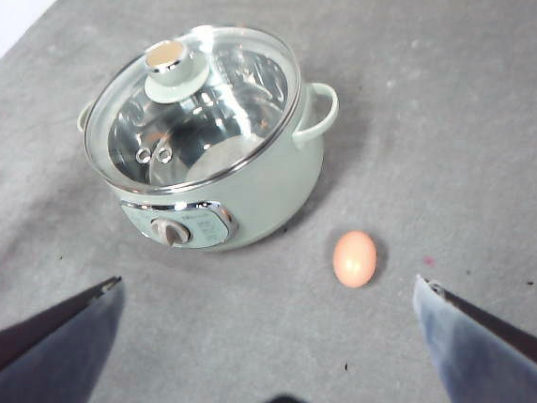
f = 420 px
Am I to the right of the pot near (x=253, y=198), meaning I should slide left? Answer in JSON.
Answer:
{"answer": true}
